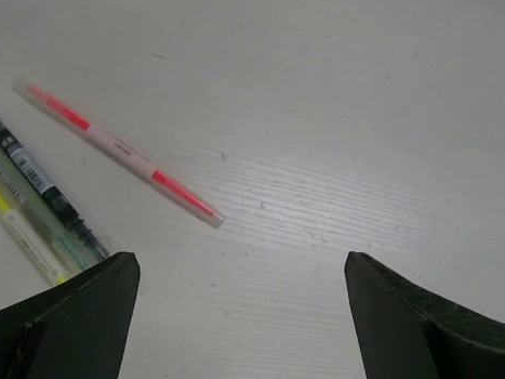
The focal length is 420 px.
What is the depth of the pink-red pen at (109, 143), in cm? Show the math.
Physical span ≈ 15.4 cm
Edge pixels: (16, 80), (222, 221)
Span in pixels = sqrt((222 - 16)^2 + (221 - 80)^2) = 250 px
Distance = focal length * physical span / span in pixels = 420 * 15.4 / 250 = 25.9 cm
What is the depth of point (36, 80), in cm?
26.1
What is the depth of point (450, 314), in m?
0.088
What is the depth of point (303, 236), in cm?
28.5
